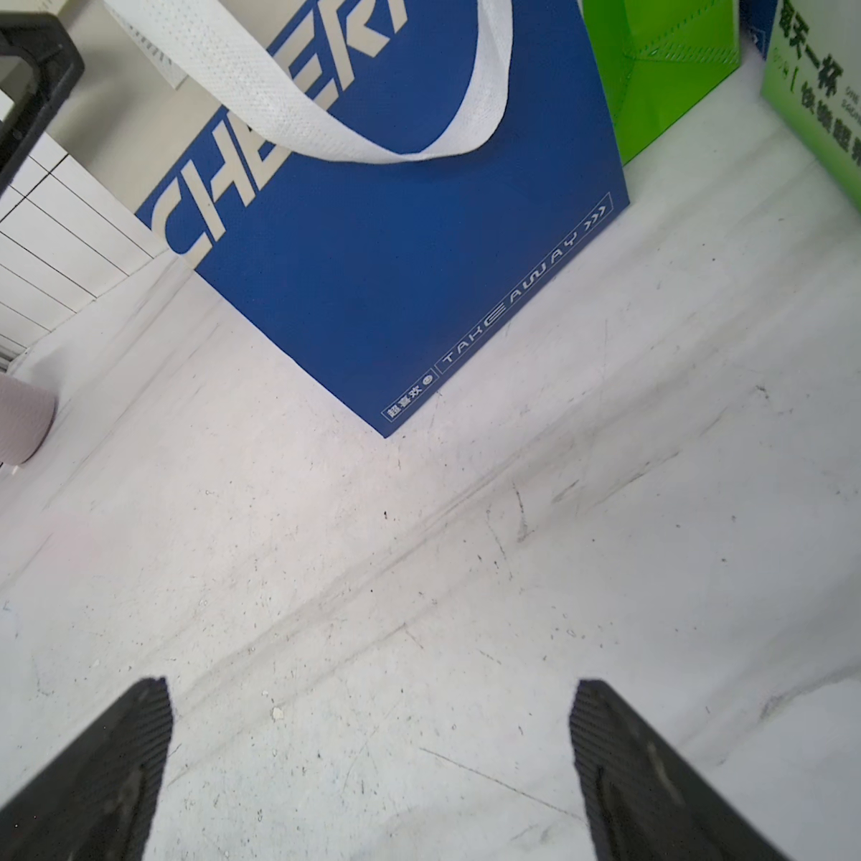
(1) If this photo were rotated a quarter turn clockwise, which part would the white handle at <196, 31> end up in, top or bottom?
[A] bottom [B] top
Solution: B
(2) To tow the white handle at <196, 31> toward the nearer side edge of the picture, do you pull it left?
[A] yes [B] no
Solution: A
